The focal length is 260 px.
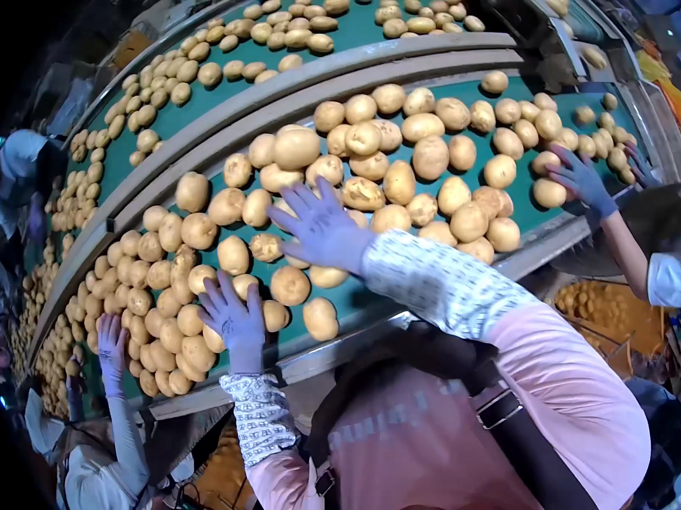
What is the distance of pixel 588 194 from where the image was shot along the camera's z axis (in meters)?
0.340

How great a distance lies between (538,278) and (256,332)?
1.401m

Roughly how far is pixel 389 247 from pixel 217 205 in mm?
317

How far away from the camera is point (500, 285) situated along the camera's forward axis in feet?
0.756

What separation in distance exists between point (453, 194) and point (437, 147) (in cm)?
8.7

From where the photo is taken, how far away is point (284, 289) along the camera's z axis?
1.378ft

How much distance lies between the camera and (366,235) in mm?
341

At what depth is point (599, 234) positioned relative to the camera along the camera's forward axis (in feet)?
1.461

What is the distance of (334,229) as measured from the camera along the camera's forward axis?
0.360m

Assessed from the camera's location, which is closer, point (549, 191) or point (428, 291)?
point (428, 291)

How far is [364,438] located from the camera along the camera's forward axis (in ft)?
0.679

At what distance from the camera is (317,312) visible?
17.13 inches

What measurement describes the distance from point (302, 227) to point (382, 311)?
7.98 inches

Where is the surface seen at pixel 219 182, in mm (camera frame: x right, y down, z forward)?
(-252, -150, 484)

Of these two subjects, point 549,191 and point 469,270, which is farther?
point 549,191

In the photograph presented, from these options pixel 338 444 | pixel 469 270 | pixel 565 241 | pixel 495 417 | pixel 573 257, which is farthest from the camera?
pixel 573 257

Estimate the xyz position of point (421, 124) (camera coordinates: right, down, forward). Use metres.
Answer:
(0.141, -0.243, 0.422)

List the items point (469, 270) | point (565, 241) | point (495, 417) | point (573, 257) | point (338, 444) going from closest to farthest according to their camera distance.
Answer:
1. point (495, 417)
2. point (338, 444)
3. point (469, 270)
4. point (565, 241)
5. point (573, 257)

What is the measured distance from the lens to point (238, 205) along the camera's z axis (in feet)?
1.432

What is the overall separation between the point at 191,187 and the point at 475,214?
51.0 centimetres

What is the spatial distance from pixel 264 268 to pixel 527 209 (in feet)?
1.820

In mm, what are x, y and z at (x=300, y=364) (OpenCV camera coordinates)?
(-73, 185, 418)

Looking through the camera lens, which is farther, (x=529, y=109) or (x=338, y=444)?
(x=529, y=109)
